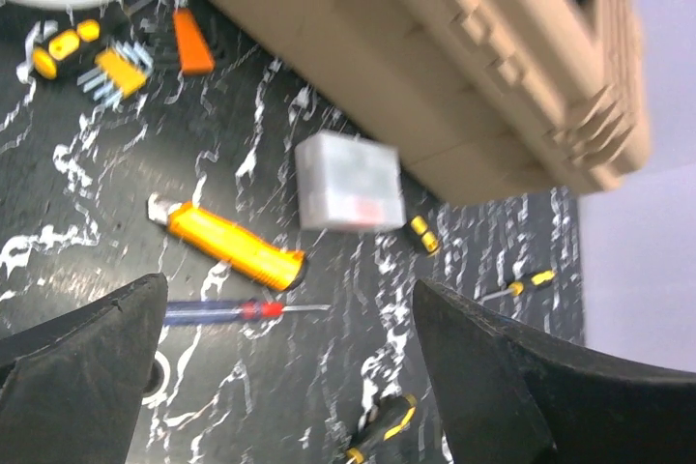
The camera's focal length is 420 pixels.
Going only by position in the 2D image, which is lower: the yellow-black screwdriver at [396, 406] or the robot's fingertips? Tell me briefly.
The yellow-black screwdriver at [396, 406] is lower in the 2D image.
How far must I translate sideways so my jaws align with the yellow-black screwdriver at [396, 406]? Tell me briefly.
Roughly 10.3 cm right.
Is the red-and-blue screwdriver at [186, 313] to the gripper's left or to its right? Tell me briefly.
Looks like left.
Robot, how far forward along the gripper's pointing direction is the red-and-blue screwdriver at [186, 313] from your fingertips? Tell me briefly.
6.9 cm from the fingertips.
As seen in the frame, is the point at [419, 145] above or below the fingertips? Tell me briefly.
The point at [419, 145] appears above the fingertips in the frame.
